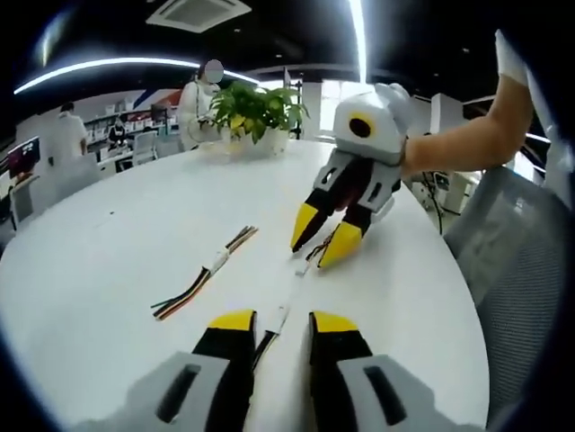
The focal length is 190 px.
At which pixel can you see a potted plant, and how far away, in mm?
(256, 112), 577 mm

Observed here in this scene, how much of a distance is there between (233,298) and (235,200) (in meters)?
0.210

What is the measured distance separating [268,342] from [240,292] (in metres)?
0.052

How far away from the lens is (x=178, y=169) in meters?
0.560

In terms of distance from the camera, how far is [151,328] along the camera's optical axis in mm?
103

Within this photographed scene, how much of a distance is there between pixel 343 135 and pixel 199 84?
5.297 feet

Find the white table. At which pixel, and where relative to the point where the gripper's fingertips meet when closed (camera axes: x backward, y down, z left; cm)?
[136, 224], offset (-11.0, -4.9, 23.4)

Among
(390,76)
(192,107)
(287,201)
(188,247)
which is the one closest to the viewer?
(188,247)

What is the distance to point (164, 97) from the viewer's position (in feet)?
12.838

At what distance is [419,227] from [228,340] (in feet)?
1.064

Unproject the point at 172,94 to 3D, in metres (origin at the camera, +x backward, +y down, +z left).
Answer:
(-4.025, -3.922, 3.438)

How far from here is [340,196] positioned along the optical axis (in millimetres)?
205

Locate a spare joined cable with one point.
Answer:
(206, 272)

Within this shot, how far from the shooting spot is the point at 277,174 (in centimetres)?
48.8

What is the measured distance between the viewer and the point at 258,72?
13.953 ft

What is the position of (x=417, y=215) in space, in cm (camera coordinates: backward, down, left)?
(-31.0, -1.6, -26.3)

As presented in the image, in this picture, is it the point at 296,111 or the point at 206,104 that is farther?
the point at 206,104

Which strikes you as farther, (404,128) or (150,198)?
(150,198)

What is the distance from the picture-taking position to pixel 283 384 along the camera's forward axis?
84mm

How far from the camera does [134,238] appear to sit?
0.669 feet

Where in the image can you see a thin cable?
[268, 337]
